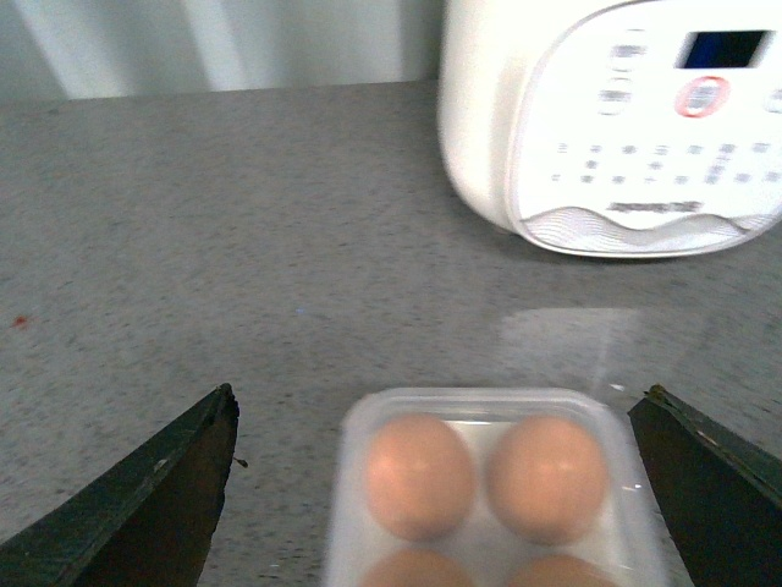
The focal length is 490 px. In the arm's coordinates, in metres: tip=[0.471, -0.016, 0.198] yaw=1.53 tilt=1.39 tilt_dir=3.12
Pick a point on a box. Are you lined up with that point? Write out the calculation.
Box: at (489, 489)
Spot straight below the gripper: (432, 549)
Gap right in the image ≈ 0.021 m
Gap up in the image ≈ 0.022 m
Image right, in the arm's axes = (cos(yaw), sin(yaw)) = (cos(1.53), sin(1.53)) = (0.041, 0.999)
Image up, in the arm's axes = (-sin(yaw), cos(yaw)) = (-0.999, 0.041)
Move = gap right × image right + gap up × image up = 0.021 × (0.041, 0.999) + 0.022 × (-0.999, 0.041) = (-0.021, 0.022) m
Goal = tip + move = (0.471, -0.016) + (-0.021, 0.022) = (0.450, 0.006) m
Length of the move = √((-0.021)² + 0.022²) = 0.030 m
Lined up (within 0.02 m)? 0.030 ≥ 0.02, so no
